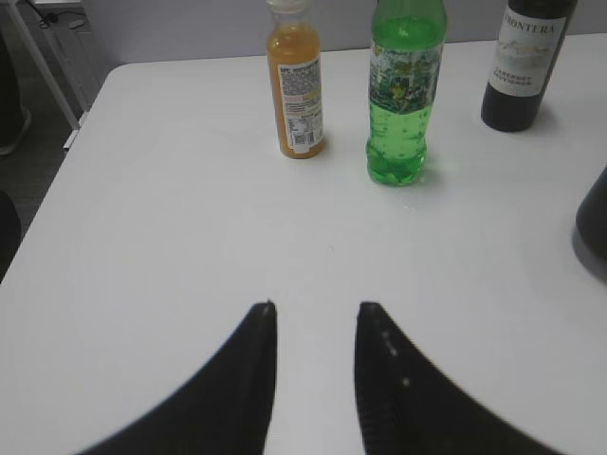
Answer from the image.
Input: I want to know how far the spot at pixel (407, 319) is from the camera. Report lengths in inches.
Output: 14.6 in
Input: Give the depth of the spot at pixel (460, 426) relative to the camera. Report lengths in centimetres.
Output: 6.8 cm
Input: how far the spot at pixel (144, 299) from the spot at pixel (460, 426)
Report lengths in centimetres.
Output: 37.3 cm
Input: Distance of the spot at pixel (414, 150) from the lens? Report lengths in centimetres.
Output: 44.0 cm
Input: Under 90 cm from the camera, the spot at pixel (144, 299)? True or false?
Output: true
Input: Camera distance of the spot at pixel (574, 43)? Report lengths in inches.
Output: 25.1 in
